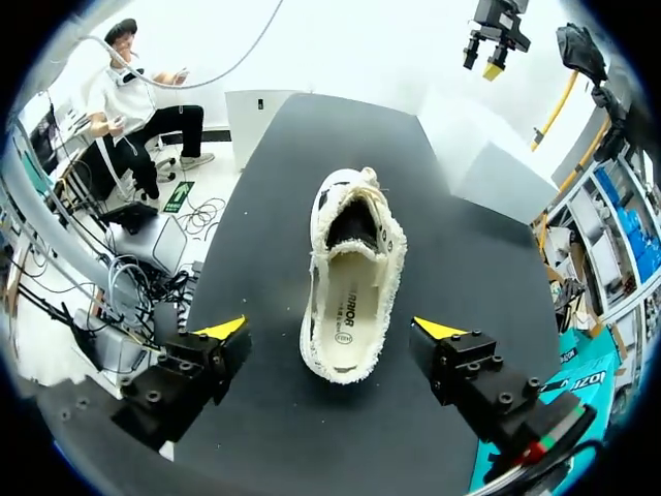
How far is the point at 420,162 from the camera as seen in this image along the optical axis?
42.3 cm

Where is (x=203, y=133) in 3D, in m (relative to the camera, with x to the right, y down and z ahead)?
(-1.121, -0.978, 1.453)

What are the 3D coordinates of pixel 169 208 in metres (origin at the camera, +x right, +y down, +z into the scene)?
(-1.080, -0.254, 1.123)

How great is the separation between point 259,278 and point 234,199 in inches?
5.32

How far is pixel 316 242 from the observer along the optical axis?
0.552 ft

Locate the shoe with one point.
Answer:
[352, 279]

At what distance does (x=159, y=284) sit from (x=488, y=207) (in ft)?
4.06

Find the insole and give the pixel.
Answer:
[345, 314]

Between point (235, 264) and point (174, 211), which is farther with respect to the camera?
point (174, 211)

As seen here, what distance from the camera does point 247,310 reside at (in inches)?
8.64

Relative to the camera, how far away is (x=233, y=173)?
4.359 feet

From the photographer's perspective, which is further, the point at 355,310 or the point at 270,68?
the point at 270,68

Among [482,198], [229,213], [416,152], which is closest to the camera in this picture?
[229,213]

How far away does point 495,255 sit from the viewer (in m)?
0.32

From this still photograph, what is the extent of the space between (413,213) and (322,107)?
0.39 meters

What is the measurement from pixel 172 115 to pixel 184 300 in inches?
42.38

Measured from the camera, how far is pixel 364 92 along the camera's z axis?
1196mm

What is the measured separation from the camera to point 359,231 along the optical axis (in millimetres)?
194

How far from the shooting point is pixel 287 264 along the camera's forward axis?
257 millimetres
